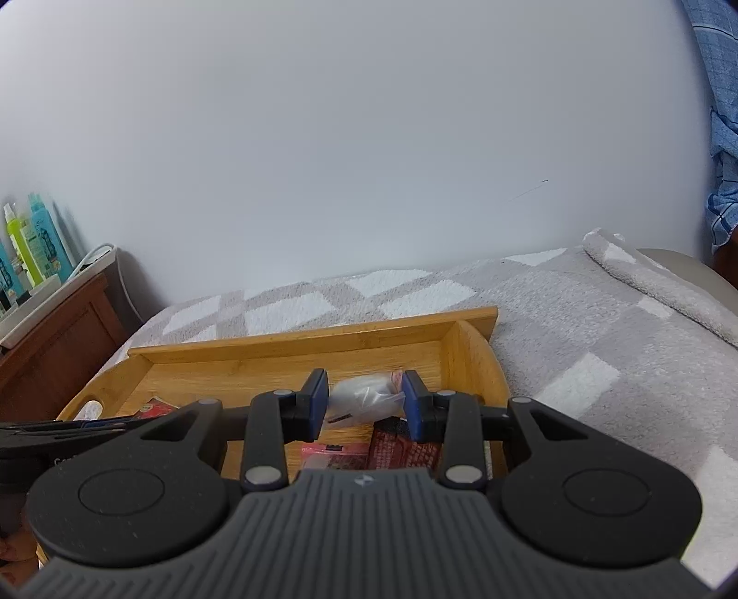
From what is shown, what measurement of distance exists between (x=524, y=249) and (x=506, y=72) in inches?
8.62

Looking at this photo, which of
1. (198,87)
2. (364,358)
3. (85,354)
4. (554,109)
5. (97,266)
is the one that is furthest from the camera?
(97,266)

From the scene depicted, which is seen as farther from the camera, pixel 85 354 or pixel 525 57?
pixel 85 354

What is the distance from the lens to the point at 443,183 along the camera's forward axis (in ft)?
1.254

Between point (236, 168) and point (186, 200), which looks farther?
point (186, 200)

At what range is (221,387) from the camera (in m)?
0.257

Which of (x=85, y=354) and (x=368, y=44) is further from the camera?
(x=85, y=354)

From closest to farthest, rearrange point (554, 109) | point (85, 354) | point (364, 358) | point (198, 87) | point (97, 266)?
point (364, 358) < point (554, 109) < point (198, 87) < point (85, 354) < point (97, 266)

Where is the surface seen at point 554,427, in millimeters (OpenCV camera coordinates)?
(50, 35, 75)

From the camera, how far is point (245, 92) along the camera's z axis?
1.181 ft

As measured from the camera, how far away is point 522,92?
12.01 inches

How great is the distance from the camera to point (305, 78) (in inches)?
13.48

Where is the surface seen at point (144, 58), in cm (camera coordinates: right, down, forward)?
(-32.7, -34.8, 34.0)

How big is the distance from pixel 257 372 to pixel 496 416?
0.708 ft

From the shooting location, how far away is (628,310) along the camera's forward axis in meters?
0.224

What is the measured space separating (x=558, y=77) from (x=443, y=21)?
141mm

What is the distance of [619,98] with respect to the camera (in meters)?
0.271

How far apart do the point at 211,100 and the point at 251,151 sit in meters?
0.096

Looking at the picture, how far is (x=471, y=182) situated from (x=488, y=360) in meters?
0.270

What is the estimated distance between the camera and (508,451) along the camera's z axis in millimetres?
80

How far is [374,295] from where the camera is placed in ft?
1.224

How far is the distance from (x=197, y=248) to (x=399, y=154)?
13.46 inches

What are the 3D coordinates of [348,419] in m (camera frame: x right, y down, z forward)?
(-0.007, 0.053, 0.136)
